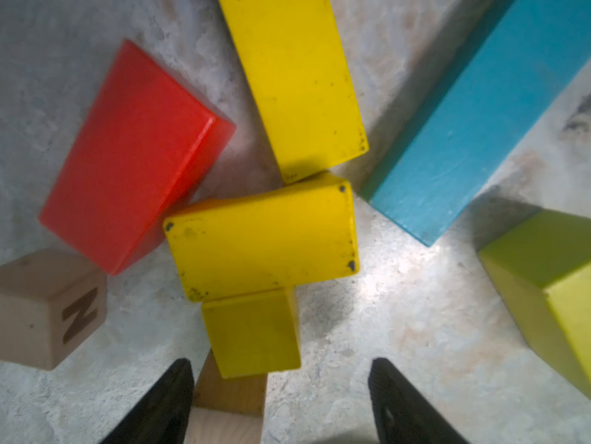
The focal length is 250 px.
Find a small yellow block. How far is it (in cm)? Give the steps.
Pixel: (251, 322)
Edges: (211, 342), (299, 326)
Size in pixels = √((299 − 211)² + (342 − 326)²) = 89 px
Physical size ≈ 3.1 cm
Distance from the camera = focal length × physical size ÷ size in pixels = 250 × 3.1 ÷ 89 = 8.7 cm
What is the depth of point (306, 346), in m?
0.120
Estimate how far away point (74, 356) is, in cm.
12.8
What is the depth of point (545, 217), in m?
0.094
